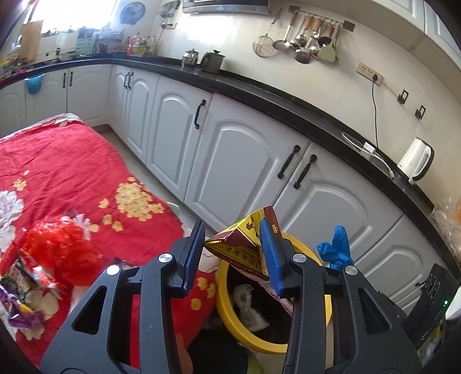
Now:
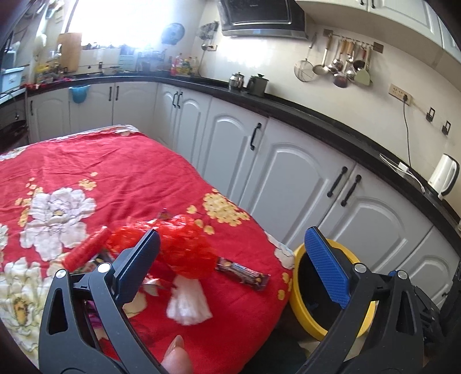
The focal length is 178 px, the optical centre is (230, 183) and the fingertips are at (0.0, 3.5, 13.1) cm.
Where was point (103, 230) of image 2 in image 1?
[23, 233]
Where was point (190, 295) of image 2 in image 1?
[79, 302]
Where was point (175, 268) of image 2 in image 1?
[63, 273]
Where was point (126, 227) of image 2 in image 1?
[33, 229]
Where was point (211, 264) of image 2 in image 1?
[92, 271]
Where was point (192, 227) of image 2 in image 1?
[68, 231]
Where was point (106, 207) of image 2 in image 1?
[30, 207]
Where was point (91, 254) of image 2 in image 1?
[14, 258]
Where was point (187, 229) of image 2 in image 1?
[63, 233]
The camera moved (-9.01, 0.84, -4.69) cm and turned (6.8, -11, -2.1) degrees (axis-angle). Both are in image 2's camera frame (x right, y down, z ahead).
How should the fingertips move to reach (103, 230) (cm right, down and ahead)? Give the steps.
In image 1: (23, 233)
Lens distortion: too large to triangulate
Depth ≈ 18.8 cm
Right of the camera ≈ -17.0 cm
Down from the camera ≈ 6.4 cm
From the fingertips = (right, down, depth) - fingertips = (-17.0, 6.4, 18.8) - (0.0, 3.5, 13.1) = (-17.0, 2.9, 5.7) cm
Would closing now pinch that exact spot? no
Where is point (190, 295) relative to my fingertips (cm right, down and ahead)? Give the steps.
In image 1: (79, 302)
Lens distortion: too large to triangulate
Depth ≈ 15.9 cm
Right of the camera ≈ -4.3 cm
Down from the camera ≈ 12.1 cm
From the fingertips = (right, down, depth) - fingertips = (-4.3, 12.1, 15.9) - (0.0, 3.5, 13.1) = (-4.3, 8.6, 2.8) cm
Would closing now pinch that exact spot? no
